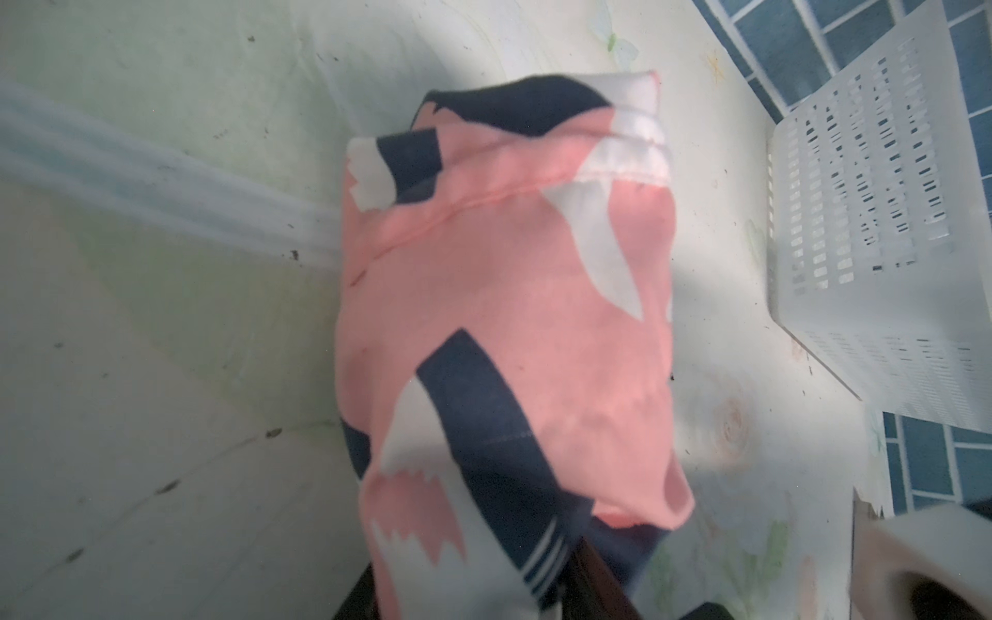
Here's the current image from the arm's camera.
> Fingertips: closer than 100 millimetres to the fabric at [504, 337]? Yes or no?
yes
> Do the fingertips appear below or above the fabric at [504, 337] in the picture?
below
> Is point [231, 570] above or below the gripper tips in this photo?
below
